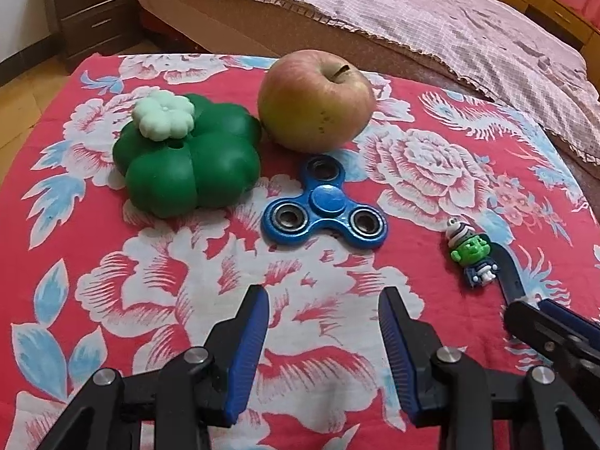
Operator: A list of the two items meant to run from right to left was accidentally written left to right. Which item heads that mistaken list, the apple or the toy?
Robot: the toy
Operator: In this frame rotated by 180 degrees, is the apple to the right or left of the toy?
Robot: left
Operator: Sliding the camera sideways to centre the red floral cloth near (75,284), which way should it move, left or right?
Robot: left
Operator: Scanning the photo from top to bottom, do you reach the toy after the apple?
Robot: yes
